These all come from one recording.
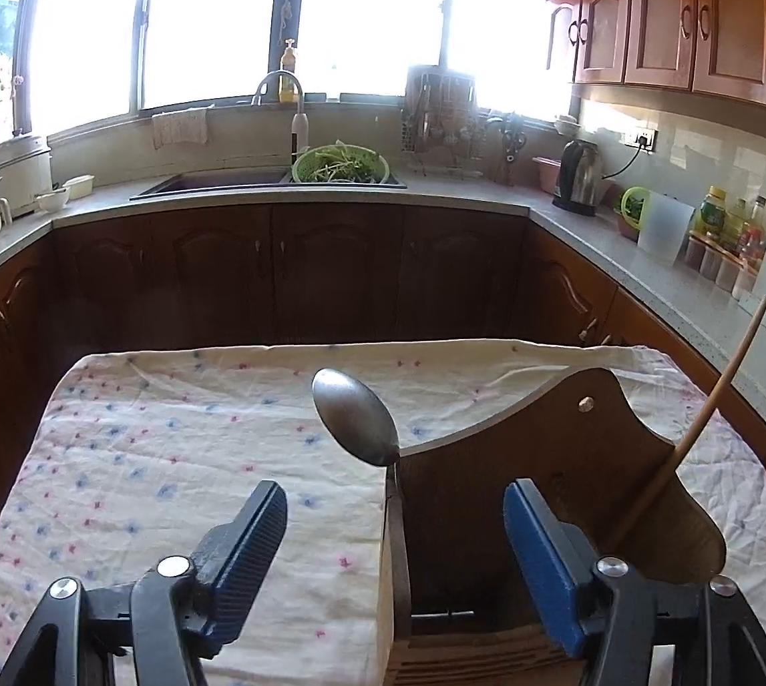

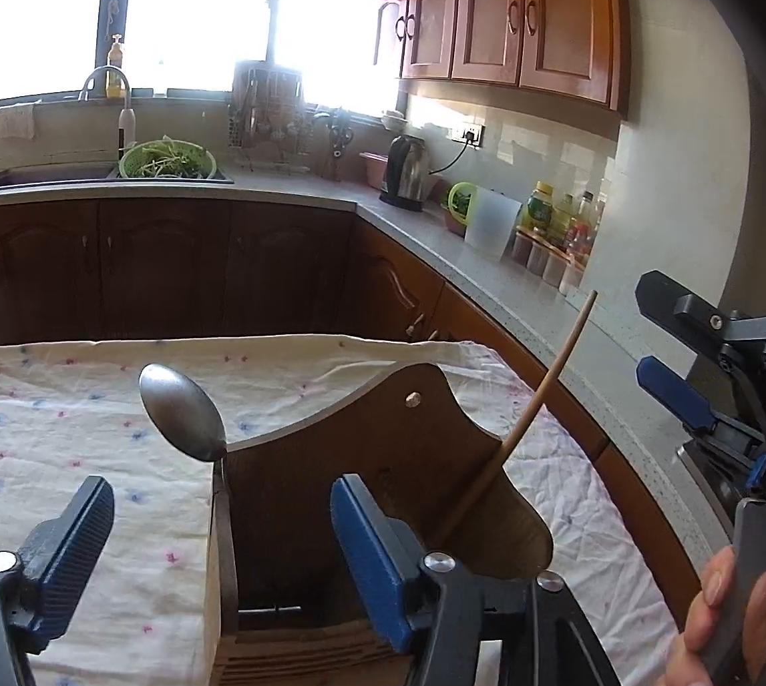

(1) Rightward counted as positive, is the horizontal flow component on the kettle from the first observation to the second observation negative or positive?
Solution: Negative
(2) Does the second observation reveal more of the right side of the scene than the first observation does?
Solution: Yes
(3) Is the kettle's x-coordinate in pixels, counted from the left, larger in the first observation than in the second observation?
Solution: Yes
